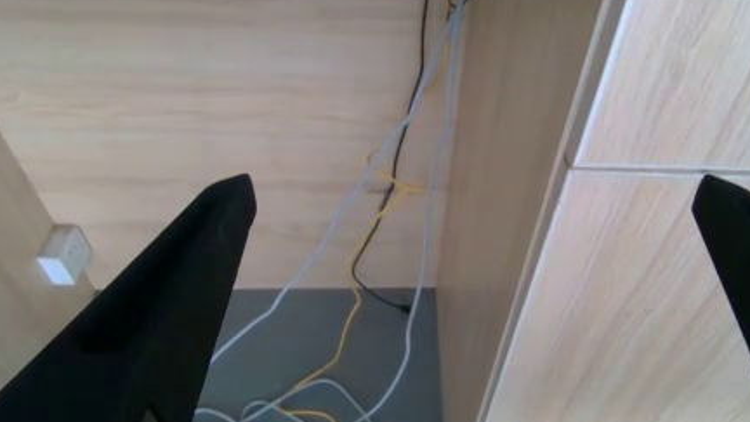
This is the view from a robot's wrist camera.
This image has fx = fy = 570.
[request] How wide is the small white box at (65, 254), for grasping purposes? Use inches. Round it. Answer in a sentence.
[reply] The span of the small white box at (65, 254) from edge to edge is 3 in.
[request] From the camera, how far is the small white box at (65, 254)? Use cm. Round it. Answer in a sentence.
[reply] The depth of the small white box at (65, 254) is 108 cm.
